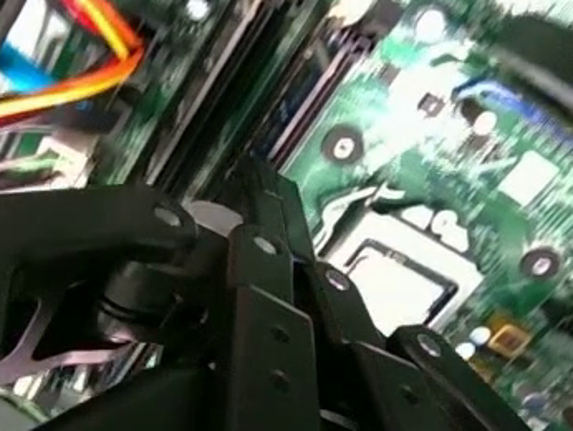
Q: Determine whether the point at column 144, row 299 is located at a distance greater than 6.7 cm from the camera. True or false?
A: True.
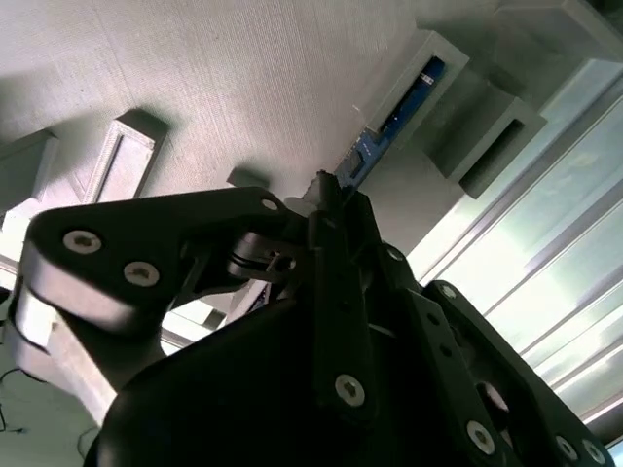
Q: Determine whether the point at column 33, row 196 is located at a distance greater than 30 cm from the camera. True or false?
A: False.
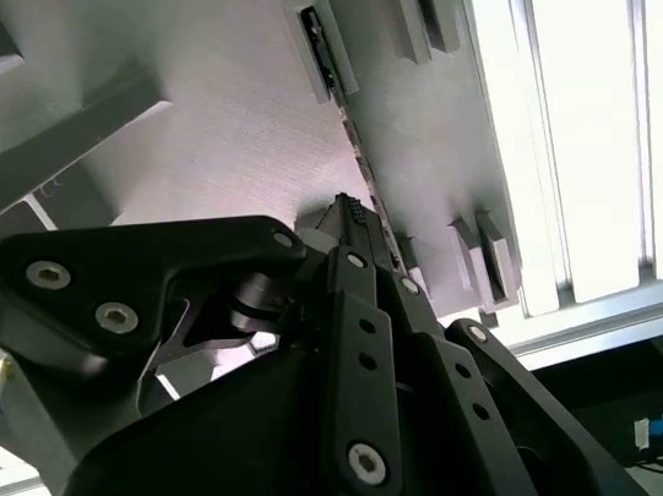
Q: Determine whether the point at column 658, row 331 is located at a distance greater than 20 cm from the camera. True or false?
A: True.
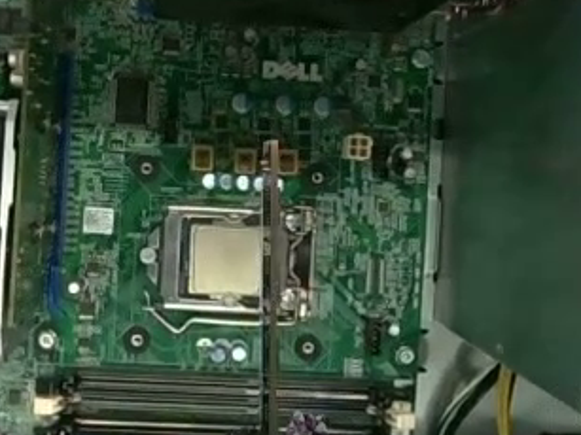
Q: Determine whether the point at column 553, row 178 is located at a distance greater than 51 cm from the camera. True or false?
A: False.
